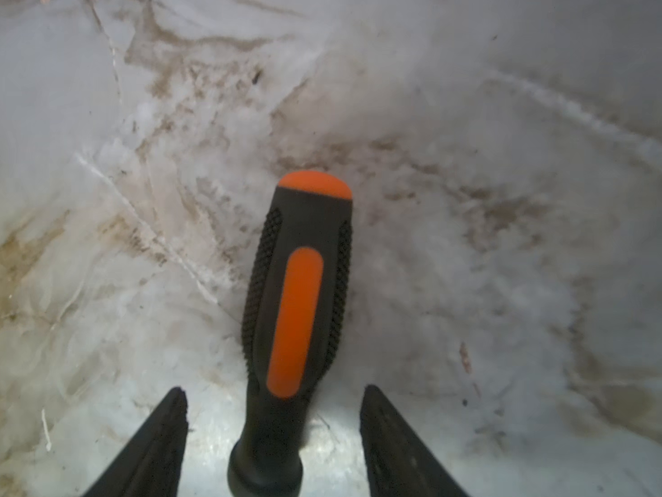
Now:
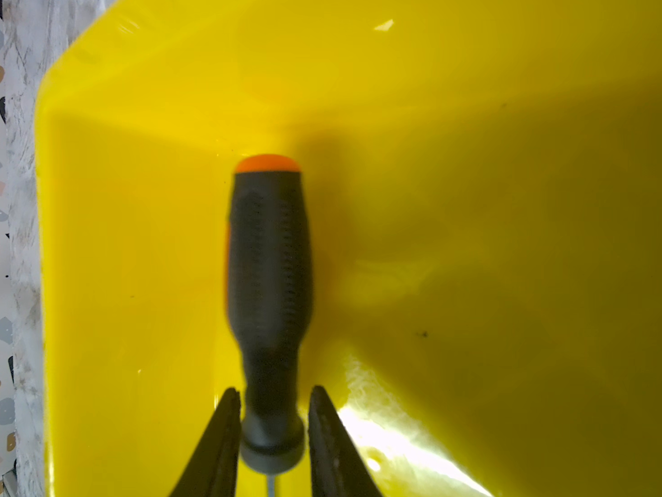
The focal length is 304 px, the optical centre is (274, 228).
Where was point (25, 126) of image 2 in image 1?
out of view
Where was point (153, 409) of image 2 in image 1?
out of view
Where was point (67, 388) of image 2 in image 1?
out of view
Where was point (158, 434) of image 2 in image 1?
out of view
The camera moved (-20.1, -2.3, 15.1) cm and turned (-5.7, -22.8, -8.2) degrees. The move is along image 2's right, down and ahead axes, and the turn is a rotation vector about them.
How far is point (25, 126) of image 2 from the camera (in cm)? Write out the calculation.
Same point in image 1: out of view, so can't triangulate
Estimated depth ≈ 32.2 cm
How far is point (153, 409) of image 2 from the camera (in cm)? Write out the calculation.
Same point in image 1: out of view, so can't triangulate
Estimated depth ≈ 12.4 cm
